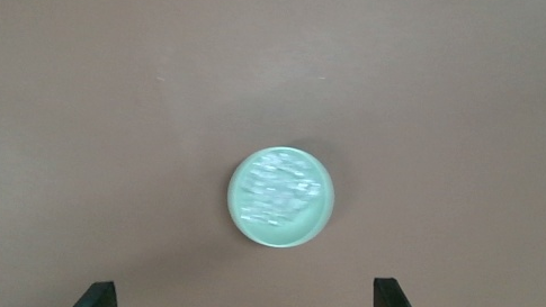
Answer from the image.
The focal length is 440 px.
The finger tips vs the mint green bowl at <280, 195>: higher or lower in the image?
lower
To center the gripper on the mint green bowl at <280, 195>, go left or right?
right
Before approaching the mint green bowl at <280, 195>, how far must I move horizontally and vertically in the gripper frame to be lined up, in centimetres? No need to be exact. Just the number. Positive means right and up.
[2, -8]
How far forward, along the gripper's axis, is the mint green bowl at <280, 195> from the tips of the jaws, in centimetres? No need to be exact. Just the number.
43
